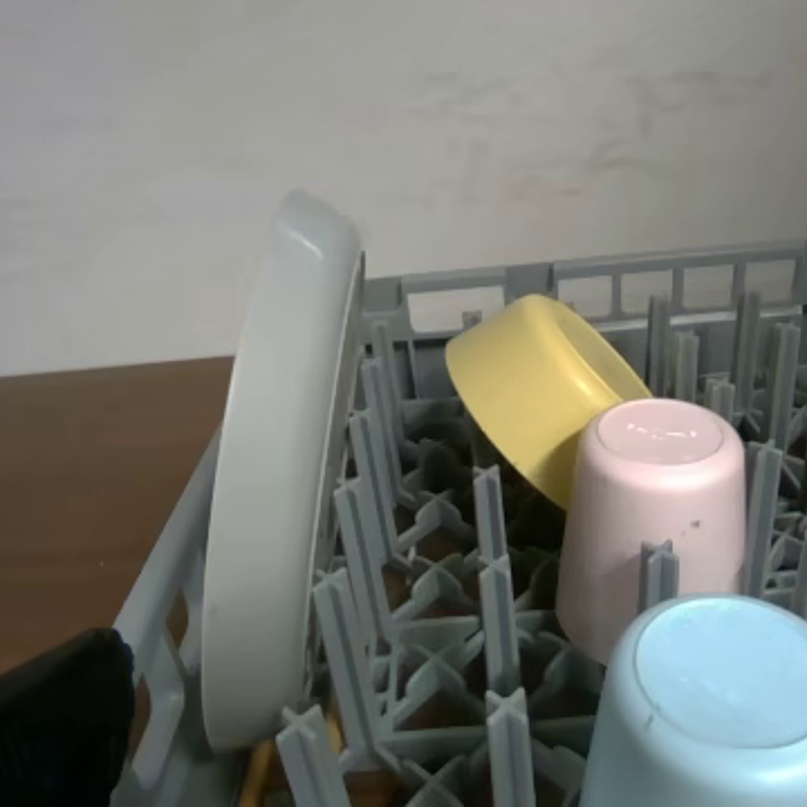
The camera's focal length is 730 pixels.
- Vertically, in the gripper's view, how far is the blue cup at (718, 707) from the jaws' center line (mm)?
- down by 58 millimeters
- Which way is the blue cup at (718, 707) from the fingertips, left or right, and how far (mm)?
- right by 54 millimeters
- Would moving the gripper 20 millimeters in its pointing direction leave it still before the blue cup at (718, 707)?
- yep
